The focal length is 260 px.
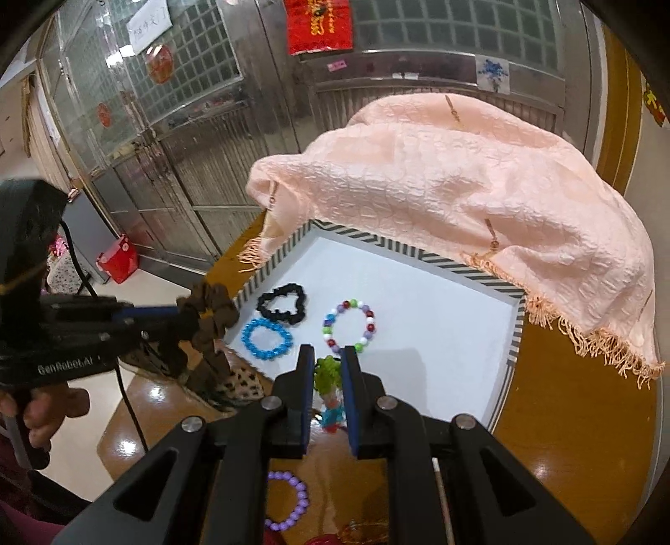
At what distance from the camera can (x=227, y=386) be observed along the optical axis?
0.572 feet

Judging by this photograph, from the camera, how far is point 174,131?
0.786 m

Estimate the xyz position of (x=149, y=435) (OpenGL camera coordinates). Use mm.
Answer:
(-246, -209, -252)

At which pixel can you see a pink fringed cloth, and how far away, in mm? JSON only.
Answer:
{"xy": [481, 188], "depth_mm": 302}

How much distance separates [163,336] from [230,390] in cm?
6.6

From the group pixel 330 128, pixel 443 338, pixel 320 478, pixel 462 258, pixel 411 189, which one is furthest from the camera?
pixel 330 128

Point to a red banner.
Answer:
[318,25]

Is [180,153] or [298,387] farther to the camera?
[180,153]

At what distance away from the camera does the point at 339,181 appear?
0.351 metres

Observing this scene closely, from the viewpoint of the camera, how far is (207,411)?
0.268m

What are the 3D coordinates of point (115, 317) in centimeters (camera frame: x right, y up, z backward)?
(-13.3, -2.0, -12.3)

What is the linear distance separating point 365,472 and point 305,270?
0.277 metres

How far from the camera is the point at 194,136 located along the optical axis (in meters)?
0.784

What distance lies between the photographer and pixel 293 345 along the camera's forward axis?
0.303 metres

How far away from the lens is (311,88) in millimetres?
514

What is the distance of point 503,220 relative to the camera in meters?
0.278

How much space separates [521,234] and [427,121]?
0.307 meters

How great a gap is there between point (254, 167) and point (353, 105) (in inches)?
12.77

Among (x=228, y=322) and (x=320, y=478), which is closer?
(x=228, y=322)
